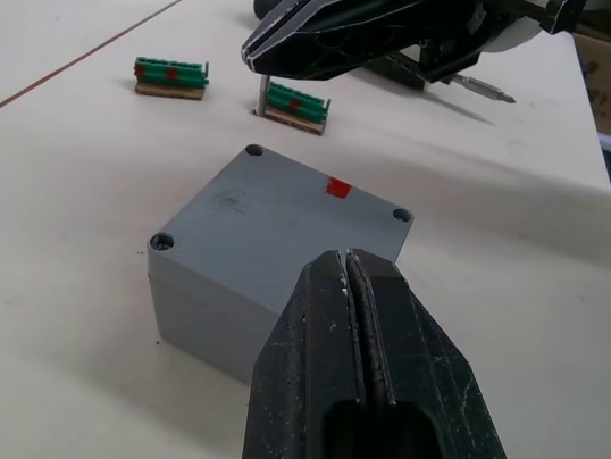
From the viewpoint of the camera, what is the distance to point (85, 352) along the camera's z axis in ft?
0.544

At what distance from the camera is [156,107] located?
0.916 feet

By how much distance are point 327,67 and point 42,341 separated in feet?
0.478

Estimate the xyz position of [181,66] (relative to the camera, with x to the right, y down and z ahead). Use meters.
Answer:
(-0.081, -0.106, 0.290)

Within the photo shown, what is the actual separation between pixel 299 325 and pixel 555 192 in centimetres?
29.6

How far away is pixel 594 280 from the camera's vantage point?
10.00 inches

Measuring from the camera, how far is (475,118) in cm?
35.7

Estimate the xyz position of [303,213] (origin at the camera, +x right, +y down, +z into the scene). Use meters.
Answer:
(-0.001, -0.006, 0.167)

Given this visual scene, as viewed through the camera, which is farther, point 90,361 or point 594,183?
point 594,183

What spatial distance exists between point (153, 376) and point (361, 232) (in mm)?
94

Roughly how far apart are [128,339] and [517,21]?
19.2 cm

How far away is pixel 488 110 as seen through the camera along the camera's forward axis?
370mm

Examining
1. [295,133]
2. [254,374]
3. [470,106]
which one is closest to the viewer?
[254,374]

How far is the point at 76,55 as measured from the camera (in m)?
0.300

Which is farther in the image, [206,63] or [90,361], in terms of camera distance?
[206,63]

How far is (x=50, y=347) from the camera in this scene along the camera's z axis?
0.165m

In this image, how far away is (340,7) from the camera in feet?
0.490

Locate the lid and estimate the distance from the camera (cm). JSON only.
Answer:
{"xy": [277, 201], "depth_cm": 16.8}
